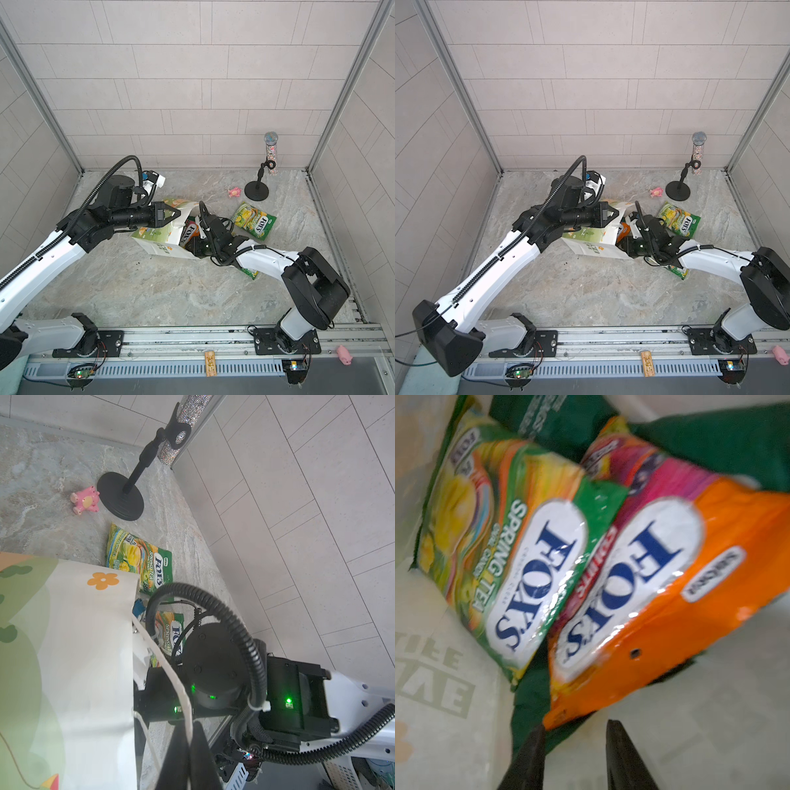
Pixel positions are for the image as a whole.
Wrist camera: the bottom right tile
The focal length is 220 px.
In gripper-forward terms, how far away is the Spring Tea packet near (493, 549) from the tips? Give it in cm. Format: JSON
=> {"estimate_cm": 7.4}
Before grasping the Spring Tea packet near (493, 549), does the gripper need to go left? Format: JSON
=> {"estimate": true}
